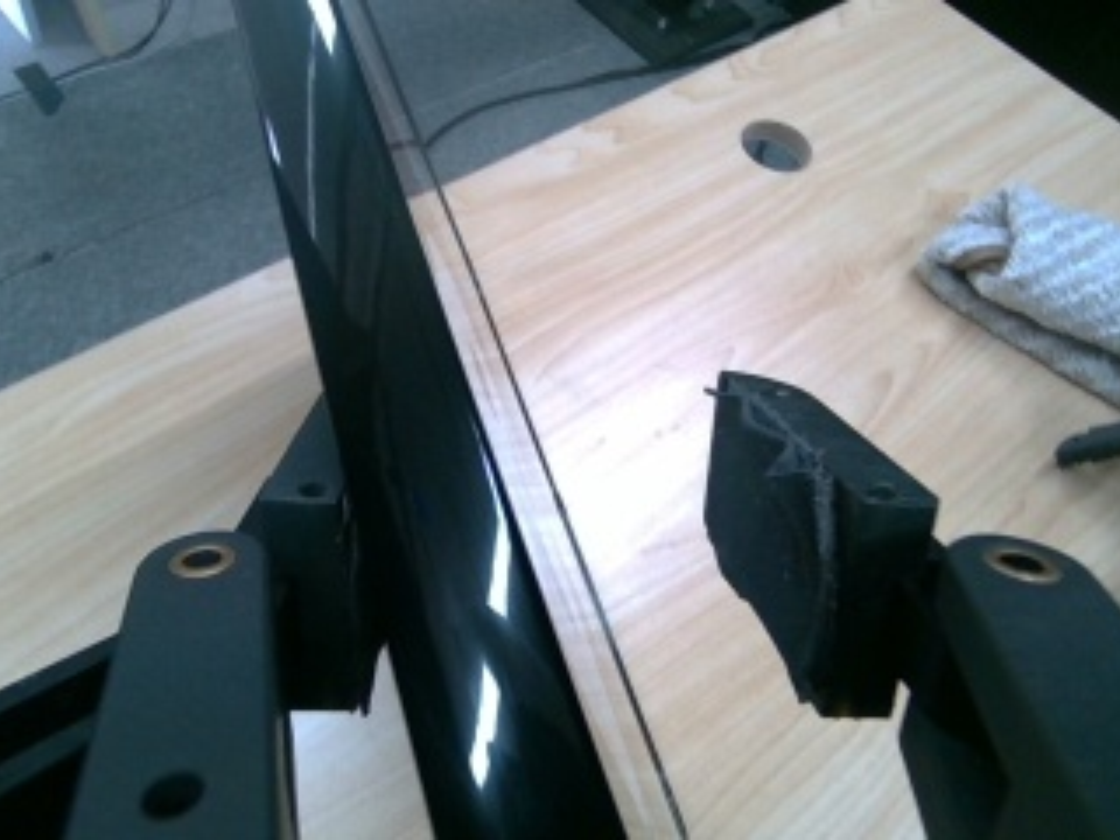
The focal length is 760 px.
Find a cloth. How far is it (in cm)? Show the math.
Position in the image: (1072, 288)
Opposite edges: (1034, 354), (1110, 220)
Size in the image = sqrt((1110 - 1034)**2 + (354 - 220)**2) = 154 px
Real size ~ 8.5 cm
Depth = focal length * real size / size in the image = 760 * 8.5 / 154 = 41.9 cm
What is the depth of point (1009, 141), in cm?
53.4
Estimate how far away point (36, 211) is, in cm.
124.4
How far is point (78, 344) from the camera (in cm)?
113.7
